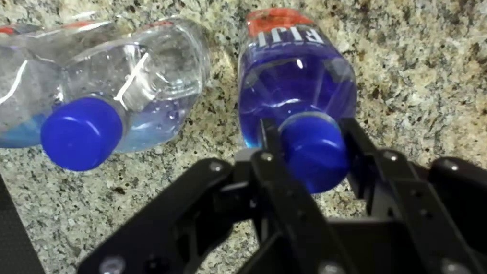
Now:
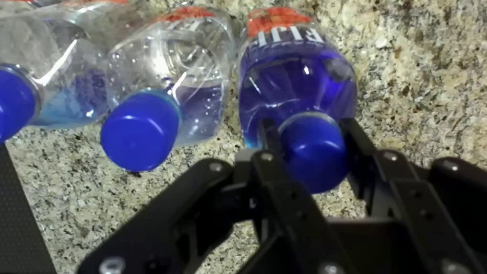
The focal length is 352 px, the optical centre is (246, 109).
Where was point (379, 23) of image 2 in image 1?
[339, 27]
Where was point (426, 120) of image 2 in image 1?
[400, 122]
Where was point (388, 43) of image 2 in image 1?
[351, 47]
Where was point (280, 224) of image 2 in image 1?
on the gripper
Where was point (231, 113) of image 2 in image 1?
[205, 126]
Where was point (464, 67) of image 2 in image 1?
[432, 65]
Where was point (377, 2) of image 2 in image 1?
[334, 7]
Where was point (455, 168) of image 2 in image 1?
on the gripper
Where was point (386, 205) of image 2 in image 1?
on the gripper
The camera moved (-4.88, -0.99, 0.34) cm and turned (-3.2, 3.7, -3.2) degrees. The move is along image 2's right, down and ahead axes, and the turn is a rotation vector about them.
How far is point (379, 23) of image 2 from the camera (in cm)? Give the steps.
In image 1: (339, 27)
Lens distortion: small
With the camera's turn undone = (339, 27) rotated by (3.2, -3.7, 3.2) degrees = (321, 12)
Disparity in x = 321 - 379 = -58 px
Pixels from centre = 321 - 246 = 75 px
Depth = (focal length * move right - pixels from centre * move ahead) / disparity = (352 * (-4.88) - 75 * 0.34) / (-58) = (-1717.76 - 25.5) / (-58) = -1743.26 / (-58) = 30.1 cm
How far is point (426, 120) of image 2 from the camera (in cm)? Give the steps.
In image 1: (400, 122)
Lens distortion: small
With the camera's turn undone = (400, 122) rotated by (3.2, -3.7, 3.2) degrees = (373, 110)
Disparity in x = 373 - 426 = -53 px
Pixels from centre = 373 - 246 = 127 px
Depth = (focal length * move right - pixels from centre * move ahead) / disparity = (352 * (-4.88) - 127 * 0.34) / (-53) = (-1717.76 - 43.18) / (-53) = -1760.94 / (-53) = 33.2 cm
